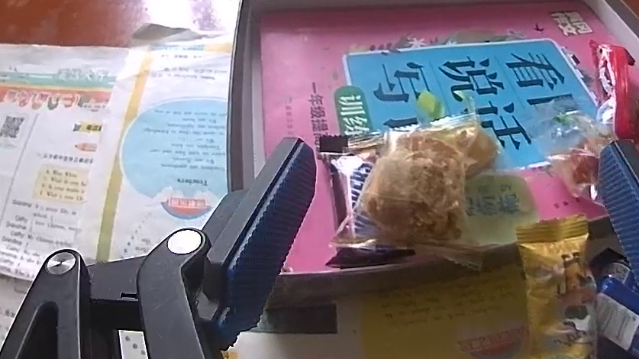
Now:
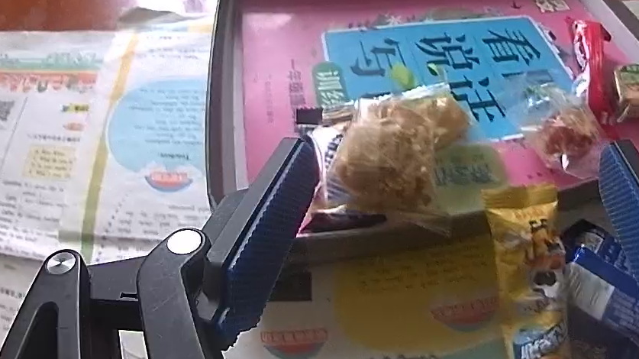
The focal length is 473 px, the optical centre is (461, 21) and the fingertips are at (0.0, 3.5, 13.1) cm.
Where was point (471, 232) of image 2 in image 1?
[499, 263]
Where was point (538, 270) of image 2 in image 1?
[569, 304]
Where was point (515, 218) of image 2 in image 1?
[548, 253]
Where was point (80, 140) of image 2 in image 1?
[93, 162]
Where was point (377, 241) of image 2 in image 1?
[405, 275]
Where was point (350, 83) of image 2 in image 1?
[373, 108]
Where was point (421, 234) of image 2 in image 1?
[450, 268]
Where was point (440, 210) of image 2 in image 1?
[471, 243]
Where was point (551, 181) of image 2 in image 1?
[580, 212]
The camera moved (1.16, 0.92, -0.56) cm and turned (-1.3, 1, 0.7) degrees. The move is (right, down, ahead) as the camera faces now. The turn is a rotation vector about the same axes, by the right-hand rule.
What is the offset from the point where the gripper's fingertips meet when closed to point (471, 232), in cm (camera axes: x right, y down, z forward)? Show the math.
Same point in image 1: (499, 263)
Lens distortion: too large to triangulate
Depth ~ 22.0 cm
Right of the camera ~ 0.5 cm
Down from the camera ~ 10.6 cm
Offset = (right, down, depth) - fingertips = (0.5, 10.6, 22.0) - (0.0, 3.5, 13.1) = (0.5, 7.1, 8.9) cm
Between the fingers? no
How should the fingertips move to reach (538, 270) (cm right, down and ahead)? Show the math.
Same point in image 1: (569, 304)
Lens distortion: too large to triangulate
Depth ~ 17.8 cm
Right of the camera ~ 3.2 cm
Down from the camera ~ 10.5 cm
Offset = (right, down, depth) - fingertips = (3.2, 10.5, 17.8) - (0.0, 3.5, 13.1) = (3.2, 7.0, 4.7) cm
Between the fingers? no
